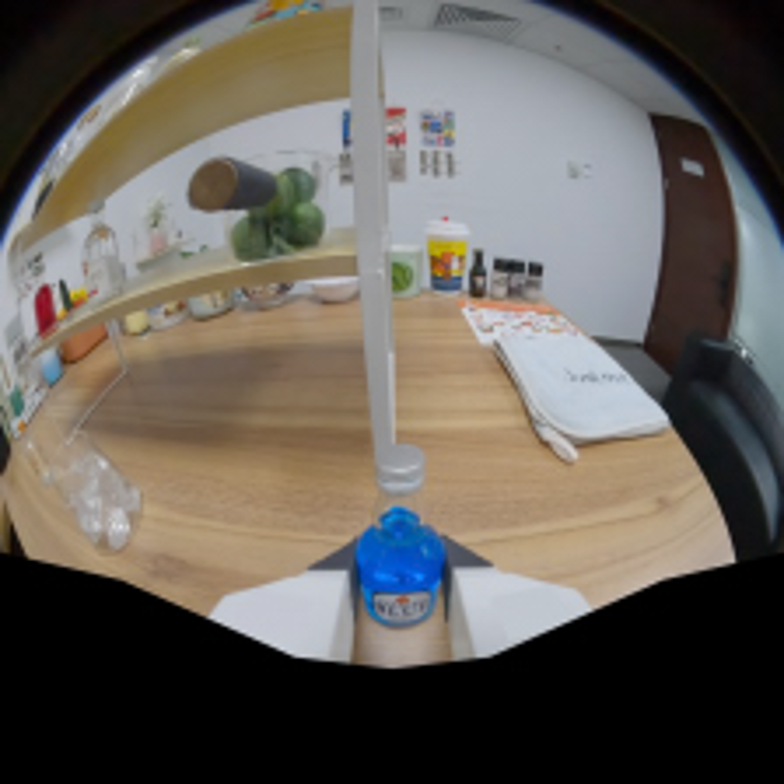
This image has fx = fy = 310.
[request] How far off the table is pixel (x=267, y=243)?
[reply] About 17.0 cm.
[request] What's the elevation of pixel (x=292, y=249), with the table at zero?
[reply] About 16.4 cm.
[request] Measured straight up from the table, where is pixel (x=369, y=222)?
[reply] About 17.5 cm.
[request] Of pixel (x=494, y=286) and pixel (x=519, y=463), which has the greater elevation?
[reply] Pixel (x=494, y=286).
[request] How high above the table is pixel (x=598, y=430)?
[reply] About 1.7 cm.
